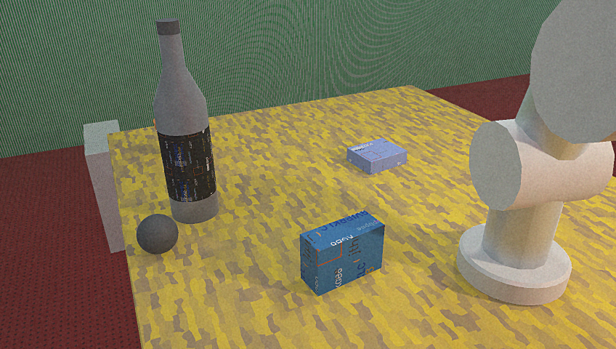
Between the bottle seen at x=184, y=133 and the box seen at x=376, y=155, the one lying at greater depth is the box.
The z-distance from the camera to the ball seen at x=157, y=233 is 24.4 inches.
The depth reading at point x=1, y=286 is 77.4 inches.
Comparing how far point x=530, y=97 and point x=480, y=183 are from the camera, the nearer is point x=530, y=97.
